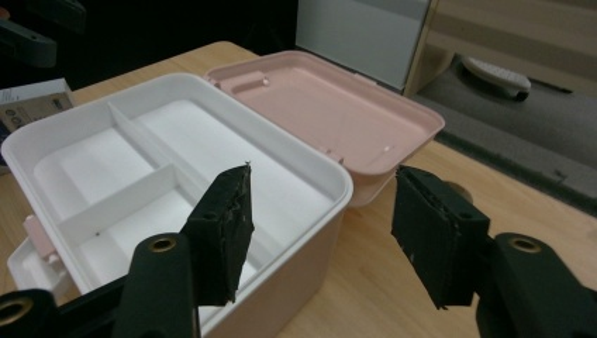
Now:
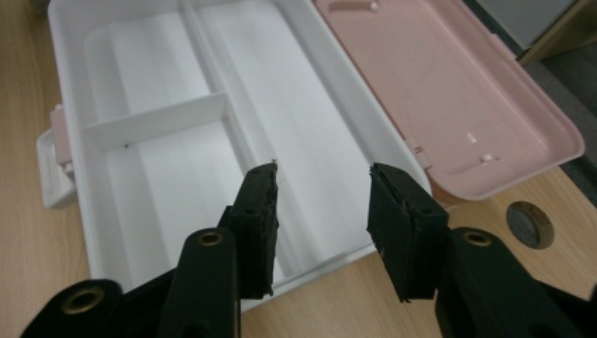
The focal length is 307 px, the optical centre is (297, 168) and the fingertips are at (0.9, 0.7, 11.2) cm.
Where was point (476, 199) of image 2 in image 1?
[385, 171]
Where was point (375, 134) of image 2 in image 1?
[300, 158]
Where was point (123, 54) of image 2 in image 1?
[71, 167]
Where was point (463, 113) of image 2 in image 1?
[359, 128]
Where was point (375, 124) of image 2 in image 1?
[295, 148]
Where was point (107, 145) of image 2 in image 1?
[79, 239]
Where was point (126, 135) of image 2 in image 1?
[94, 223]
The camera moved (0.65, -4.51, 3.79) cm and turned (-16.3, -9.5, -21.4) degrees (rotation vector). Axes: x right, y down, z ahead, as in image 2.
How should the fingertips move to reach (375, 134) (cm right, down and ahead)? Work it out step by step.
In image 1: (300, 158)
Lens distortion: small
Corrected for the turn = (300, 158) rotated by (16.3, 9.5, 21.4) degrees = (373, 80)
Disparity in y = 80 - 134 = -54 px
Pixels from centre = 80 - 168 = -88 px
Depth = (focal length · move down - pixels from centre · move ahead) / disparity = (307 · (-4.51) - (-88) · 3.79) / (-54) = (-1384.57 - (-333.52)) / (-54) = -1051.05 / (-54) = 19.5 cm
Right of the camera = (x - centre x) · depth / focal length = (375 - 297) · 19.5 / 307 = 5.0 cm
Down from the camera = (y - centre y) · depth / focal length = (134 - 168) · 19.5 / 307 = -2.2 cm
From the fingertips = (right, down, depth) - fingertips = (5.0, -2.2, 19.5) - (0.9, 0.7, 11.2) = (4.1, -2.9, 8.3) cm
Between the fingers? no
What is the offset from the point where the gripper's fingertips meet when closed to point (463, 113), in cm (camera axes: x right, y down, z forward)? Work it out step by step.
In image 1: (359, 128)
Lens distortion: small
Corrected for the turn = (359, 128) rotated by (16.3, 9.5, 21.4) degrees = (450, 70)
Disparity in y = 70 - 113 = -43 px
Pixels from centre = 70 - 168 = -98 px
Depth = (focal length · move down - pixels from centre · move ahead) / disparity = (307 · (-4.51) - (-98) · 3.79) / (-43) = (-1384.57 - (-371.42)) / (-43) = -1013.15 / (-43) = 23.6 cm
Right of the camera = (x - centre x) · depth / focal length = (463 - 297) · 23.6 / 307 = 12.8 cm
Down from the camera = (y - centre y) · depth / focal length = (113 - 168) · 23.6 / 307 = -4.2 cm
From the fingertips = (right, down, depth) - fingertips = (12.8, -4.2, 23.6) - (0.9, 0.7, 11.2) = (11.9, -4.9, 12.4) cm
Between the fingers? no
